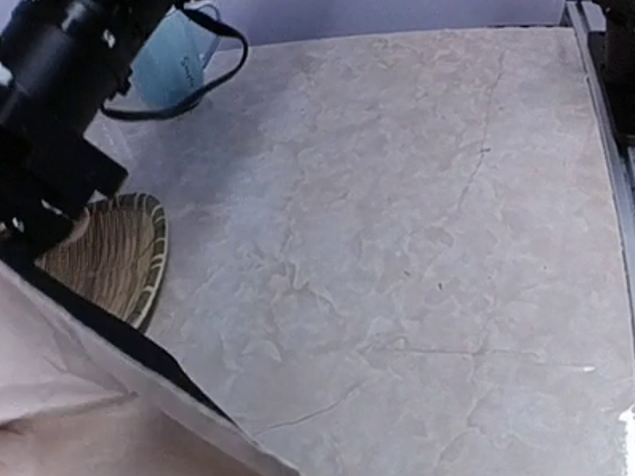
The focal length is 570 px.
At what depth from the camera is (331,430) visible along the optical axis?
0.284 meters

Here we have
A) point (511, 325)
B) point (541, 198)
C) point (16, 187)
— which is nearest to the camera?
point (16, 187)

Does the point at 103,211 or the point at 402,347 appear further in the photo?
the point at 103,211

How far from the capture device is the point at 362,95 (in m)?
0.529

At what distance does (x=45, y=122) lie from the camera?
0.183 metres

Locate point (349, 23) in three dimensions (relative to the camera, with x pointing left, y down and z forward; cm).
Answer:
(-4.1, -28.4, 70.9)

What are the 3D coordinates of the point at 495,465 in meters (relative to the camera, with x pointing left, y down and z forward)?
(-0.085, 0.109, 0.247)

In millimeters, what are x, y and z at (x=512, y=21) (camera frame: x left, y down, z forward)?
(-245, -277, 653)

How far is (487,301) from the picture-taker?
1.051ft

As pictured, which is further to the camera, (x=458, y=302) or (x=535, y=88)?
(x=535, y=88)

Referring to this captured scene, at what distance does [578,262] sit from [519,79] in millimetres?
236

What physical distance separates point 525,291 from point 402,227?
3.89 inches

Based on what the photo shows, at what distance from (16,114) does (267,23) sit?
2.016ft

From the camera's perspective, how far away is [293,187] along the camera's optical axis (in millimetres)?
443

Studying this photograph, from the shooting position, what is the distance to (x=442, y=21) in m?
0.678

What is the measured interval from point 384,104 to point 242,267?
0.214 metres

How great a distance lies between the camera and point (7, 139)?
18.0 cm

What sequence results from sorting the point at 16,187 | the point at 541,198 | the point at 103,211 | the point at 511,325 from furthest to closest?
1. the point at 103,211
2. the point at 541,198
3. the point at 511,325
4. the point at 16,187

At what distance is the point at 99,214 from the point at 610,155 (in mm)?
400

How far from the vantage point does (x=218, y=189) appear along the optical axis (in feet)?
1.533

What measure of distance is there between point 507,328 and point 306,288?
0.130 meters

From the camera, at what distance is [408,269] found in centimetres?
35.4

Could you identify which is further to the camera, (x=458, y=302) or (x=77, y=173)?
(x=458, y=302)
